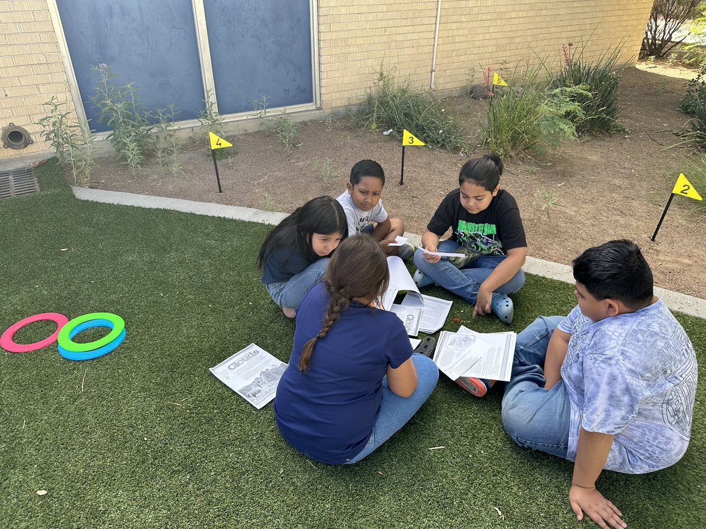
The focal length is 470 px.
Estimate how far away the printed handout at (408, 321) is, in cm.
305.7
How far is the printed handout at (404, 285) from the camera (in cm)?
320.9
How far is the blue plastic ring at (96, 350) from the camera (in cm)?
280.5
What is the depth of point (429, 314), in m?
3.11
